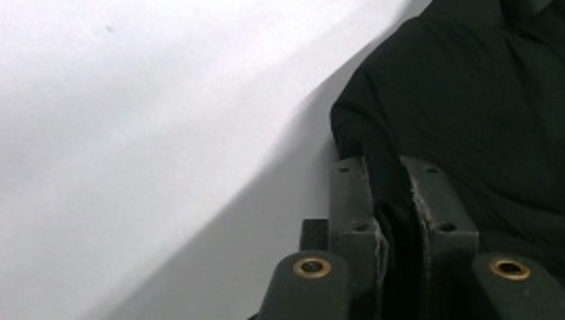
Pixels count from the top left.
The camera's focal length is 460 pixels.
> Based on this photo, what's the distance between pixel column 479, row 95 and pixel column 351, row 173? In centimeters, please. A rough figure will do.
Around 10 centimeters
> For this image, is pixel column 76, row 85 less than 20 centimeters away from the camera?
Yes
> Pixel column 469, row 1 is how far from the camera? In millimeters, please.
Around 193 millimeters
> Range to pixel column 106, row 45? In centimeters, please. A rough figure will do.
Around 13 centimeters
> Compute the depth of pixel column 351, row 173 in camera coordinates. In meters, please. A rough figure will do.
Around 0.10 meters
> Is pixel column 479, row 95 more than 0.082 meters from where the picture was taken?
Yes
